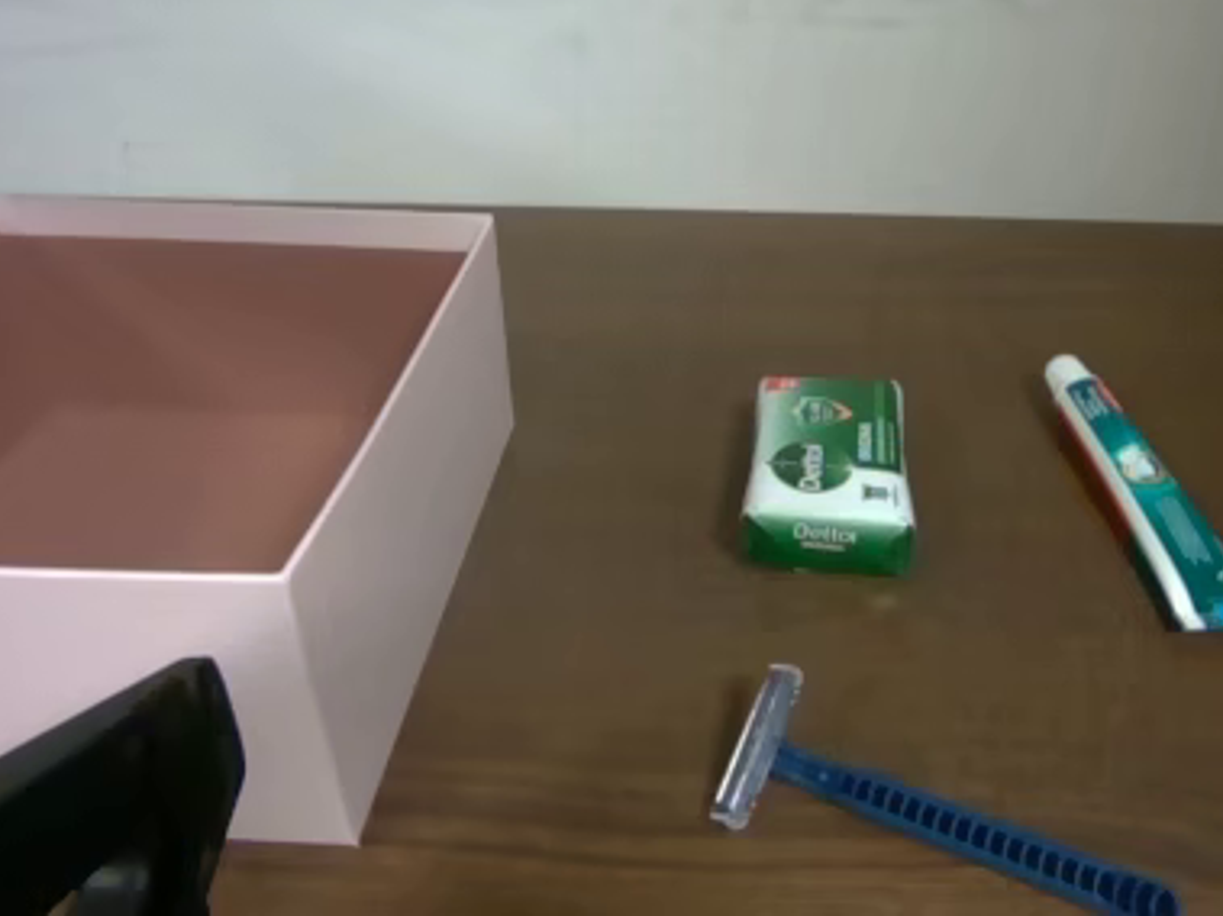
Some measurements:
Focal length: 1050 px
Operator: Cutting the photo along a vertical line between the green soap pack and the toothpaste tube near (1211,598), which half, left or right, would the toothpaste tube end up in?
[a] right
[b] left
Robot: [a]
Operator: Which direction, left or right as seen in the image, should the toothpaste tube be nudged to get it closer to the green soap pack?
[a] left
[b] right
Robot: [a]
